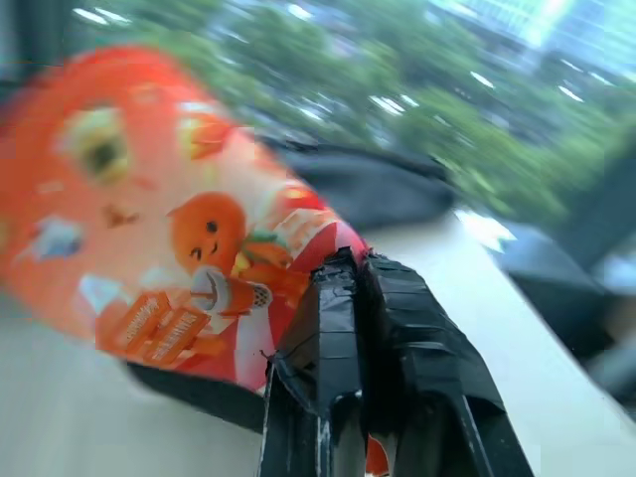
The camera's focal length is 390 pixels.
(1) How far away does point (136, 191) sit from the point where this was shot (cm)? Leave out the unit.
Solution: 10.9
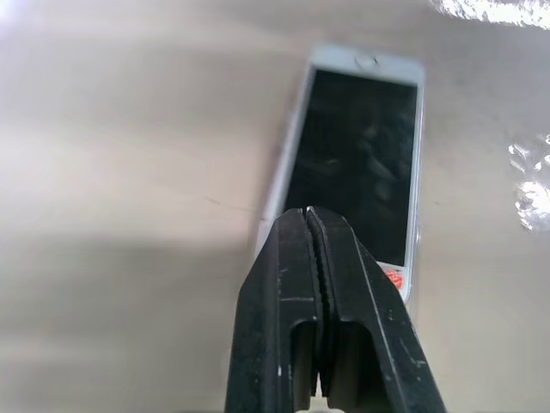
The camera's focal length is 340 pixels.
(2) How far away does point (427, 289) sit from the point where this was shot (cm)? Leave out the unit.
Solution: 12.7
